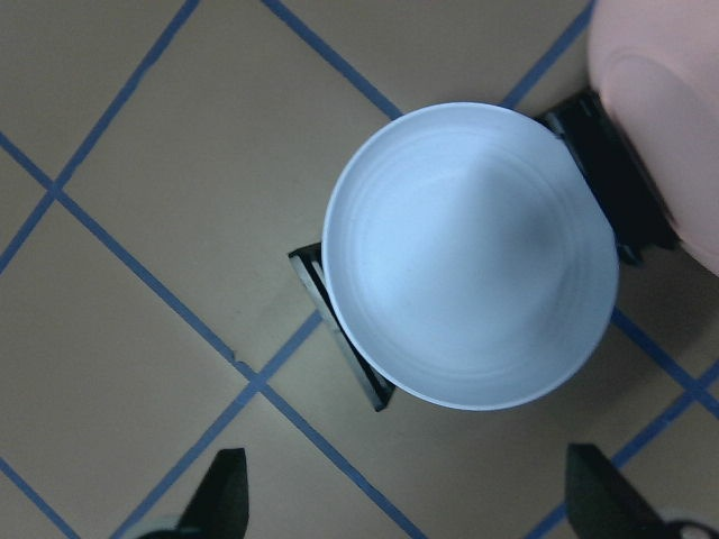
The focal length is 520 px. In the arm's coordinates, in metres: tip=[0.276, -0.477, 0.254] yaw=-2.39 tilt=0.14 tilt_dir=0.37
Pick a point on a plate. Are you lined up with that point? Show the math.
Plate: pixel (470, 264)
Where the gripper would land: (421, 331)
Error right in the picture: about 0.037 m
Error up in the picture: about 0.048 m
Picture right, in the arm's axes = (cos(yaw), sin(yaw)) = (cos(-2.39), sin(-2.39)) = (-0.731, -0.683)
Picture up, in the arm's axes = (-sin(yaw), cos(yaw)) = (0.683, -0.731)
Move = error right * picture right + error up * picture up = 0.037 * (-0.731, -0.683) + 0.048 * (0.683, -0.731) = (0.006, -0.060) m
Goal = tip + move = (0.276, -0.477) + (0.006, -0.060) = (0.282, -0.537) m
Length of the move = sqrt(0.006^2 + (-0.060)^2) = 0.060 m
Lined up (within 0.02 m)? 0.060 >= 0.02, so no
